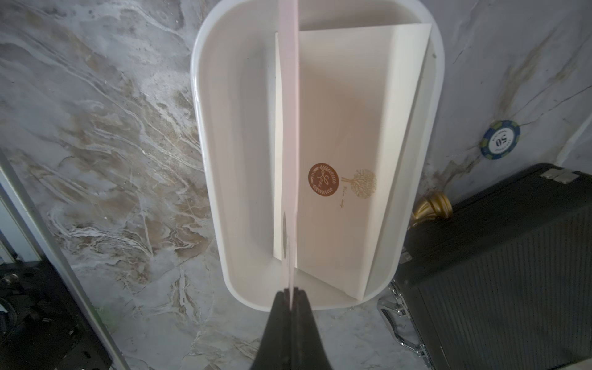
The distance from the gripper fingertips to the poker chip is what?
28 centimeters
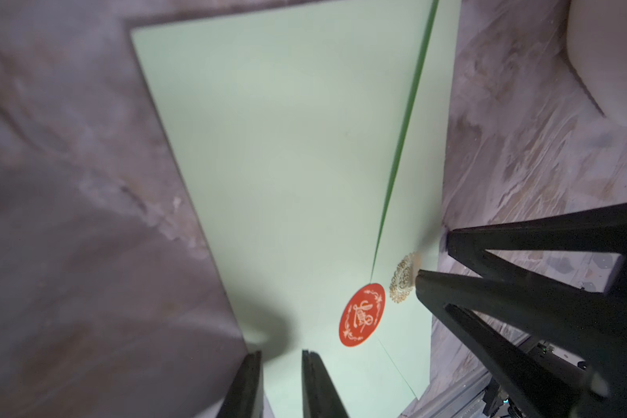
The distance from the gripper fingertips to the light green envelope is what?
8 centimeters
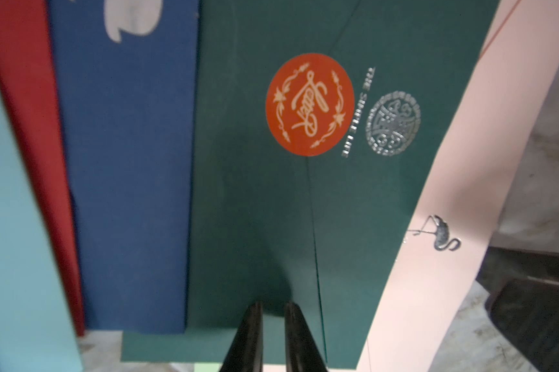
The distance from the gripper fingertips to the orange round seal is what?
8 centimeters
